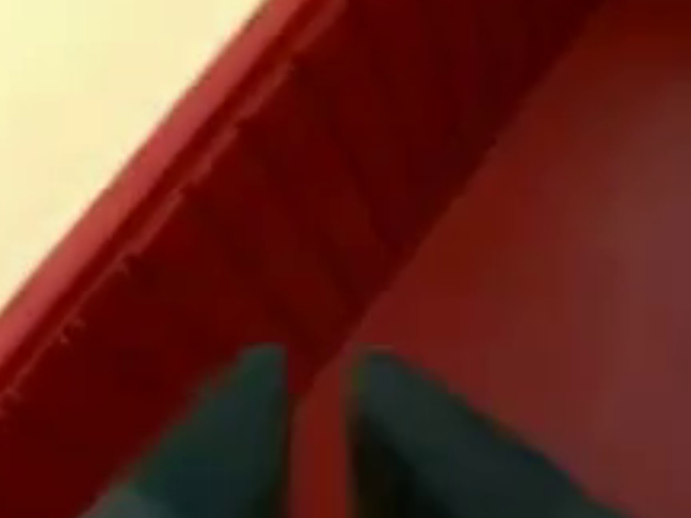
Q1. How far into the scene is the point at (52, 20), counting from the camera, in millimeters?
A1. 763mm.

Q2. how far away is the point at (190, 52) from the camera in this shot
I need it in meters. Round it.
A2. 0.69m.

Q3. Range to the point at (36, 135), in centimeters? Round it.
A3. 70cm.

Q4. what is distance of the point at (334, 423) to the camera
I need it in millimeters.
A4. 96mm.

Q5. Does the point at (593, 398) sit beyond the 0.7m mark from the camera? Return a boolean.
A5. False

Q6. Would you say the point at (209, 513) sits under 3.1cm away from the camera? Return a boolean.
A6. False

